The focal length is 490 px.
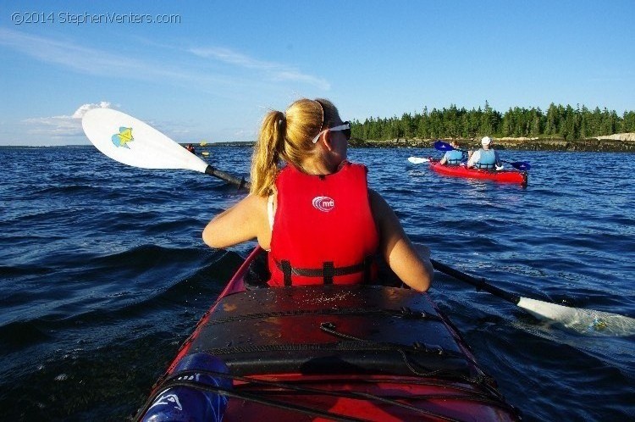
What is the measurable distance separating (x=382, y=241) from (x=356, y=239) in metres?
0.19

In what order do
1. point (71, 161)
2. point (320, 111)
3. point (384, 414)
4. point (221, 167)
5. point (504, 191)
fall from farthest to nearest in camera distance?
point (71, 161)
point (221, 167)
point (504, 191)
point (320, 111)
point (384, 414)

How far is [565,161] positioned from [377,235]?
3912cm

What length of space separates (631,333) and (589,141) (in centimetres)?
7263

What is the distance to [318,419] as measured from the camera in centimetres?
161

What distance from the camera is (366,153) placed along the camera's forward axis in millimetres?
61031

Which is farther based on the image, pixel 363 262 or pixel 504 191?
pixel 504 191

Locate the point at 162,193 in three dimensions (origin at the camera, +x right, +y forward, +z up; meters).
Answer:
(-4.34, 13.78, 0.49)

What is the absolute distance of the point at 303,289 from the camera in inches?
101

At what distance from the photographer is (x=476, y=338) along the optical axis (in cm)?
445

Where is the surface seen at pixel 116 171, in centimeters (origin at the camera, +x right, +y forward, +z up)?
(-952, 2325, 186)

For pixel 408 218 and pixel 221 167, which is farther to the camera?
pixel 221 167

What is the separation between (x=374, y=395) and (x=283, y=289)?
97 cm

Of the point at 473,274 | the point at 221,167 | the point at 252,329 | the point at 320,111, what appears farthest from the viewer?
the point at 221,167

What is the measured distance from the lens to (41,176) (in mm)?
19859

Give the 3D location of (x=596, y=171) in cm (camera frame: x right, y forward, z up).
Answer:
(1436, 2527, 203)

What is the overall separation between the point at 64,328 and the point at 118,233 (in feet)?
13.4

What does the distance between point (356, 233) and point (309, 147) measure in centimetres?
53

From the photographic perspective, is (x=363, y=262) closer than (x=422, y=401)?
No

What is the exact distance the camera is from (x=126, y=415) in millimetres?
3078

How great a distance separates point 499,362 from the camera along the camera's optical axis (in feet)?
13.2

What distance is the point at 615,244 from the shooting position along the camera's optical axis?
800 cm

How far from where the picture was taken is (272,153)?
2680 millimetres
